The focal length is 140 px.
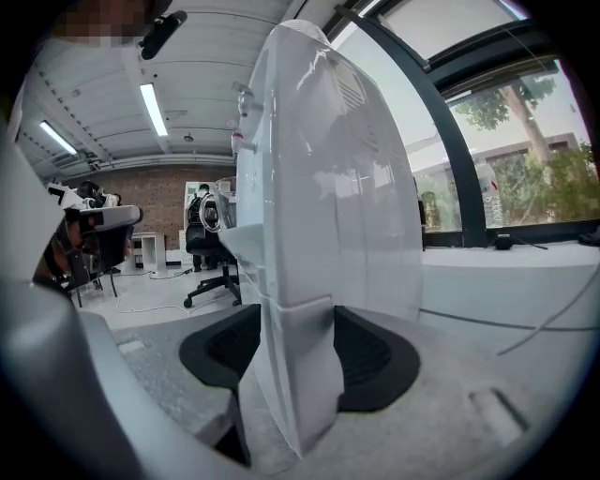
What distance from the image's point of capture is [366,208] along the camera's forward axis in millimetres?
133

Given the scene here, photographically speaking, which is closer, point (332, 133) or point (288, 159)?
point (288, 159)

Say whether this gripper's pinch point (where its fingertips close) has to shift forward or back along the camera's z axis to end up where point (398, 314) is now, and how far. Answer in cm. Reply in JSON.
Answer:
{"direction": "forward", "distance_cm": 6.0}

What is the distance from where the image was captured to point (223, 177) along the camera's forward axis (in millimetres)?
3211

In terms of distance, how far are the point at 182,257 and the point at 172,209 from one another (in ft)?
4.224

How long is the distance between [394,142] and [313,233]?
256 mm

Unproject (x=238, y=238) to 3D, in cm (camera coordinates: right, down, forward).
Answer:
(-6.0, 0.1, 13.7)

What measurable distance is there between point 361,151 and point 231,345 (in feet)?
0.678

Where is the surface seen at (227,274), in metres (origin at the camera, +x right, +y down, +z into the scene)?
(-0.594, 0.307, 1.100)

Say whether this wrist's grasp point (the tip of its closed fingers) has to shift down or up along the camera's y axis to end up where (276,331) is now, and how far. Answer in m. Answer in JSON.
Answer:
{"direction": "down", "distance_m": 0.021}

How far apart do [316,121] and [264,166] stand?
0.065 meters

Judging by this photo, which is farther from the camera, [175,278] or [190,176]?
[190,176]

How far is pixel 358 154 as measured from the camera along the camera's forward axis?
0.136 meters

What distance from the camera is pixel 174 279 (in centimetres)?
148.9

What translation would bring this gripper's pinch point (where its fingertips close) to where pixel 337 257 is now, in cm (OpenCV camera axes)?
(3.8, -3.8, 0.3)

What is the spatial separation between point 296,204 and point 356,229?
2.51 inches

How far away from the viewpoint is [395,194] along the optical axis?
0.562ft

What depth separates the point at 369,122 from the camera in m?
0.164

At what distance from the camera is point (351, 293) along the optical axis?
0.120 m

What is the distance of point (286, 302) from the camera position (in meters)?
0.089

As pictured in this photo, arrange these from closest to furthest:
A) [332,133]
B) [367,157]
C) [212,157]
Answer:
[332,133] < [367,157] < [212,157]

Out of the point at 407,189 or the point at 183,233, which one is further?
the point at 183,233

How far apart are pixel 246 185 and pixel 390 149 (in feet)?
0.981

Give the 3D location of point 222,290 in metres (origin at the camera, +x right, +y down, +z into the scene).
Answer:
(-0.707, 0.492, 1.195)

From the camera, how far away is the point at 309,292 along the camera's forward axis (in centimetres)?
9.7

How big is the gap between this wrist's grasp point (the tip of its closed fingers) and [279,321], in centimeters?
1.7

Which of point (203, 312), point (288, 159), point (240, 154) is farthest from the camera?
point (203, 312)
